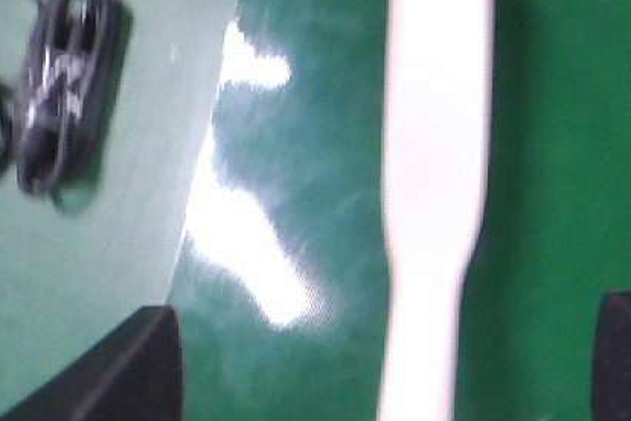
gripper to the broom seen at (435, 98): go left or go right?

right

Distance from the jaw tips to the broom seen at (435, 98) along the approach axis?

16.6 cm

